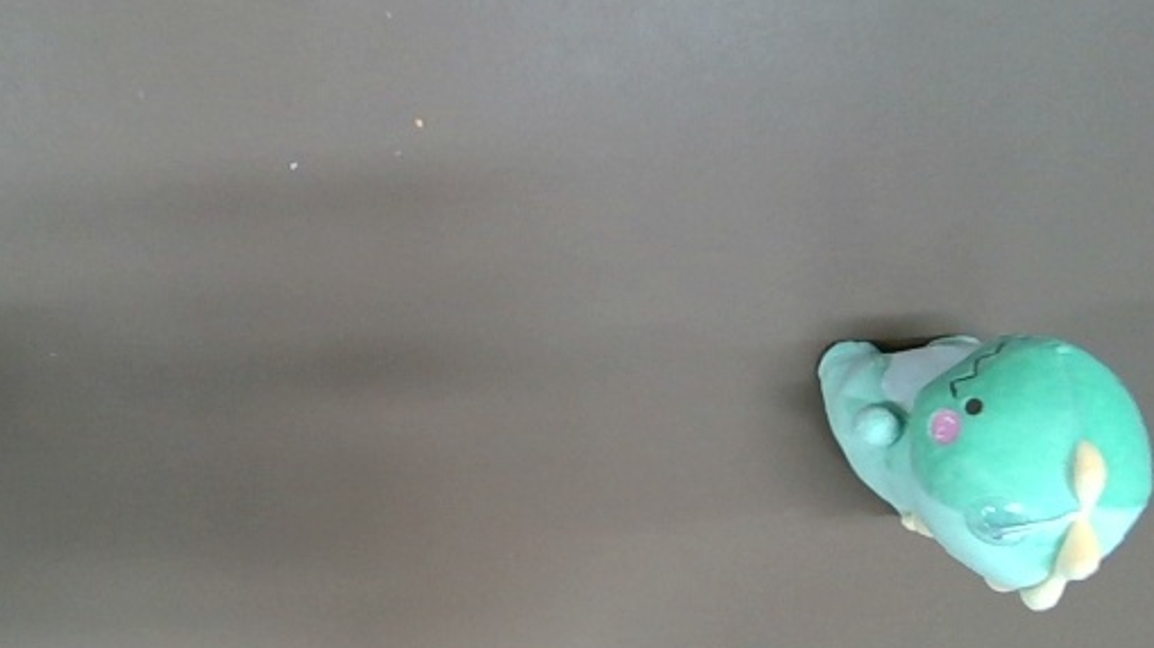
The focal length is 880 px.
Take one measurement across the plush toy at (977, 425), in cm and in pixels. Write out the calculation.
True span: about 18.2 cm
Edge pixels: (861, 342), (1126, 532)
Span in pixels = sqrt((1126 - 861)^2 + (532 - 342)^2) = 326 px
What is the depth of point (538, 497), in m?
0.597
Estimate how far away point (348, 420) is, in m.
0.582
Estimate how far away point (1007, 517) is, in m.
0.405
